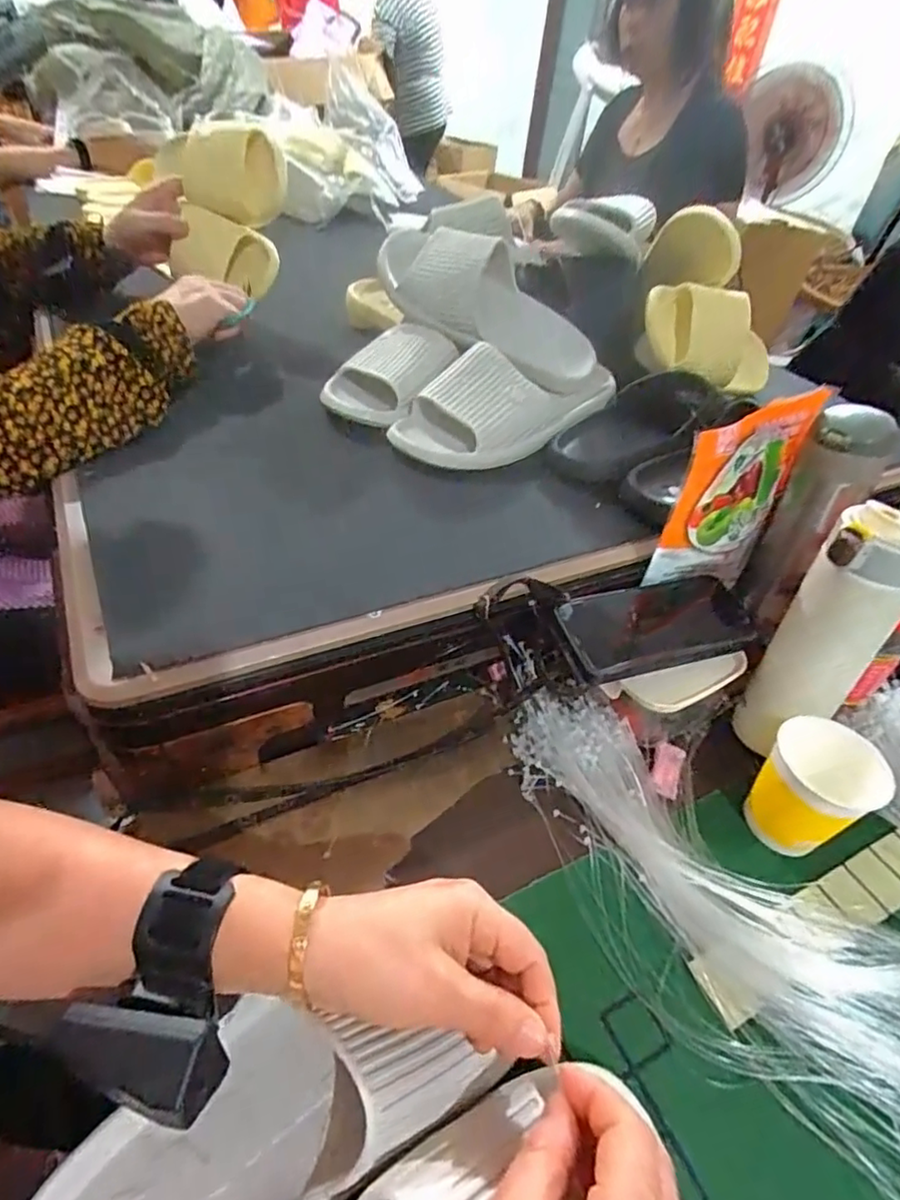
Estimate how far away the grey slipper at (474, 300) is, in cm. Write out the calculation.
Edges: (378, 252), (598, 363)
True span across the line of sight: about 26.5 cm
Span in the image = sqrt((598 - 378)^2 + (363 - 252)^2) = 246 px
Focal length: about 610 px
Distance from the camera = focal length * true span / span in the image = 610 * 26.5 / 246 = 65.7 cm
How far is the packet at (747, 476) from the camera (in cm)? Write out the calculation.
Edges: (829, 389), (642, 585)
True span across the line of sight: about 22.9 cm
Span in the image = sqrt((829 - 642)^2 + (585 - 389)^2) = 271 px
Distance from the camera = focal length * true span / span in the image = 610 * 22.9 / 271 = 51.5 cm
